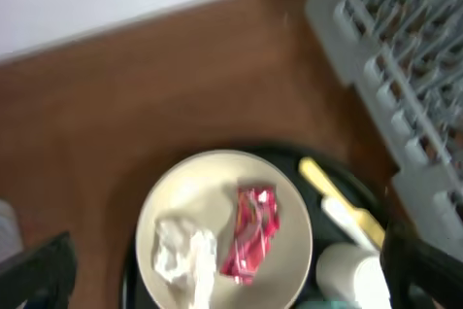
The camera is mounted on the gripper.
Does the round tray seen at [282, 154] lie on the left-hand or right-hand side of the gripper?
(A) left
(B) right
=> B
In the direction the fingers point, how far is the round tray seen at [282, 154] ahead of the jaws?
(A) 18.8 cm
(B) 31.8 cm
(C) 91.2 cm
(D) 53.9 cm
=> B
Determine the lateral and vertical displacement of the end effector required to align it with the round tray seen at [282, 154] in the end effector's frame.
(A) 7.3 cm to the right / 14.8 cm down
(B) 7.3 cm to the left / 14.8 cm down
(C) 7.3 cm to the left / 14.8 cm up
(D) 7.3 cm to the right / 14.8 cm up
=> A
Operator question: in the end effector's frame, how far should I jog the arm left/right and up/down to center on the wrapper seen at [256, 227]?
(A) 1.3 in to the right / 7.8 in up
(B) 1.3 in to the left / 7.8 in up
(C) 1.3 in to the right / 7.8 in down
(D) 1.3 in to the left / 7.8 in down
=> C
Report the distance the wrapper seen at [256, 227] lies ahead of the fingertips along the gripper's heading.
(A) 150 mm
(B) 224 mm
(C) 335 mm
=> B
